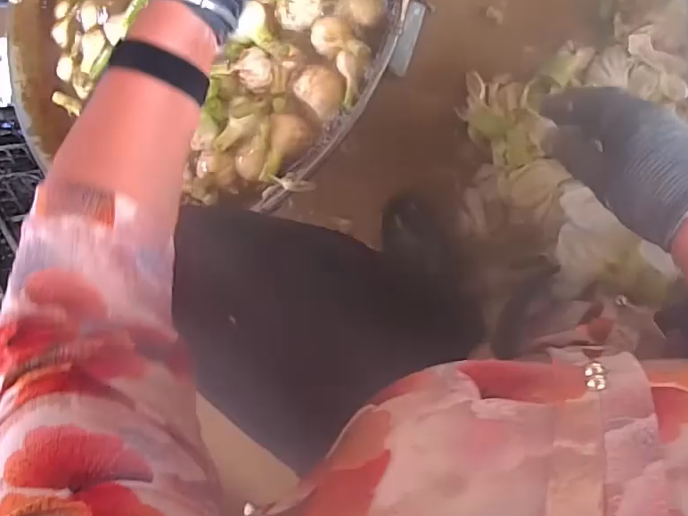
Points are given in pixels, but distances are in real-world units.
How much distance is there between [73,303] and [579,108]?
33.8 centimetres

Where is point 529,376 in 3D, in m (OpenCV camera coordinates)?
(0.095, 0.064, 0.271)

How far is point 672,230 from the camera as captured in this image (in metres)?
0.294

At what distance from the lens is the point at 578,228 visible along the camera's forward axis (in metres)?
0.507

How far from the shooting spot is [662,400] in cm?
22.6

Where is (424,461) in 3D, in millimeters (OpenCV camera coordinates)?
(34, 89, 227)

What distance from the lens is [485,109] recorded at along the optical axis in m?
0.632

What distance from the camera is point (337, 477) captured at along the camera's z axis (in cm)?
24.2

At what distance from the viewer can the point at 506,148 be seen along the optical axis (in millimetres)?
597

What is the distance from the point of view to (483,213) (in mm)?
691

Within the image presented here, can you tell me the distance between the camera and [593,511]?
18.5cm

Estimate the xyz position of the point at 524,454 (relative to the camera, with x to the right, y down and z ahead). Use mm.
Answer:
(77, 88, 219)

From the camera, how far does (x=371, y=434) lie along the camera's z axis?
26.6cm

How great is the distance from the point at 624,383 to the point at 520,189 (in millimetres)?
381
